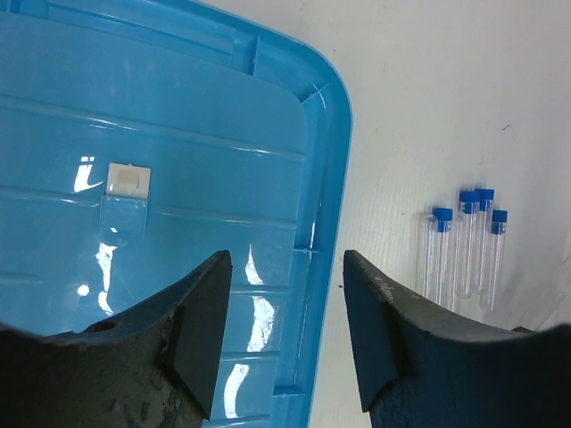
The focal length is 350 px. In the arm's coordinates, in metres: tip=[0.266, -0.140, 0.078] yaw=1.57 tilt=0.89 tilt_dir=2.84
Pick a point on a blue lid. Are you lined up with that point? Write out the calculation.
Blue lid: at (442, 214)
Spot straight below the gripper: (251, 241)
Offset right in the picture ≈ 0.143 m
Offset up in the picture ≈ 0.012 m
Picture right, in the arm's axes = (cos(yaw), sin(yaw)) = (cos(1.57), sin(1.57)) = (0.001, 1.000)
Picture up, in the arm's axes = (-sin(yaw), cos(yaw)) = (-1.000, 0.001)
Move = offset right × picture right + offset up × picture up = 0.143 × (0.001, 1.000) + 0.012 × (-1.000, 0.001) = (-0.012, 0.143) m
New position = tip + move = (0.266, -0.140) + (-0.012, 0.143) = (0.254, 0.003) m
Length of the move = √((-0.012)² + 0.143²) = 0.144 m
Lined up (within 0.02 m)? 0.144 ≥ 0.02, so no
